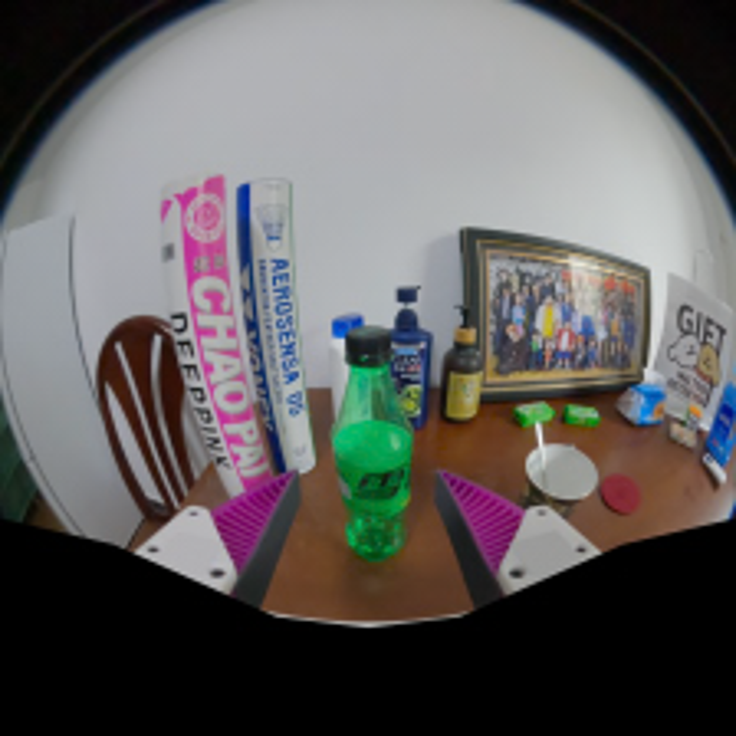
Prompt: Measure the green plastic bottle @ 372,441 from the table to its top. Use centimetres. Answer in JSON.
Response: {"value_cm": 24.9}

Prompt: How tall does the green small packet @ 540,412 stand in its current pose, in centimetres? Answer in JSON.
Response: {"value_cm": 2.5}

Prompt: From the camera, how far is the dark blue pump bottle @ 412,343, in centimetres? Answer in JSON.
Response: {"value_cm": 43.3}

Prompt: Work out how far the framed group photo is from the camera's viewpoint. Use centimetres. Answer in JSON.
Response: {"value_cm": 52.1}

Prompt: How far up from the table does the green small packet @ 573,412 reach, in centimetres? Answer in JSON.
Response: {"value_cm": 2.6}

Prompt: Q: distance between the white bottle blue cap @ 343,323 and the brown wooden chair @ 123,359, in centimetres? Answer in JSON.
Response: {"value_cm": 52.9}

